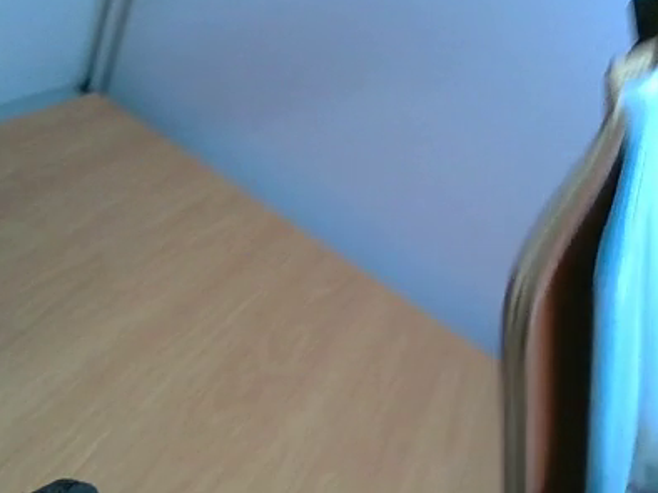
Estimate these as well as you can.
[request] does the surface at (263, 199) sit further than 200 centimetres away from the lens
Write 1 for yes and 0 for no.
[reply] 0
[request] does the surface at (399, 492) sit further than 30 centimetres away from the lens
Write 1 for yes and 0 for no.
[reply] 1
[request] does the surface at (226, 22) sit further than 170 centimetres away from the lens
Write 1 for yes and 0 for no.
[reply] 0
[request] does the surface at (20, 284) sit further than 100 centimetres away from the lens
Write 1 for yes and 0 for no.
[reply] 0
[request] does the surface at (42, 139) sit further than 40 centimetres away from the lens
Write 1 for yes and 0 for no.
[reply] 1
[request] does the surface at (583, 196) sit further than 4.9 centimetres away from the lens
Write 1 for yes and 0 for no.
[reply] 1
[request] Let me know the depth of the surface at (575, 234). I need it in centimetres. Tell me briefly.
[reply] It's 10.0 centimetres away.
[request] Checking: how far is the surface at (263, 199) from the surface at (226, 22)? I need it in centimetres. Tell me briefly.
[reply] Around 20.9 centimetres.
